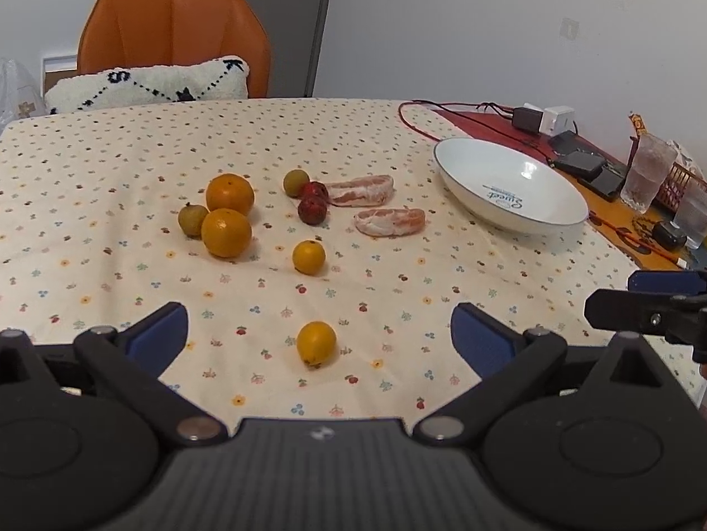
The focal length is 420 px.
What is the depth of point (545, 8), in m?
0.932
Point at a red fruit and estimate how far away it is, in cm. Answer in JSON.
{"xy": [312, 209], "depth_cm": 36.3}
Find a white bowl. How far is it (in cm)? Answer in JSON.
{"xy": [504, 186], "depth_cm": 50.5}
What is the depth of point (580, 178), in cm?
61.0
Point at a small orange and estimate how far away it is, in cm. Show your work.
Pixel: (228, 191)
Edges: (206, 190), (254, 196)
Span in pixels = sqrt((254 - 206)**2 + (196 - 190)**2) = 48 px
Actual span ~ 4.0 cm
Depth = focal length * actual span / span in pixels = 420 * 4.0 / 48 = 35.0 cm
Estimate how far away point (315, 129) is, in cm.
56.6
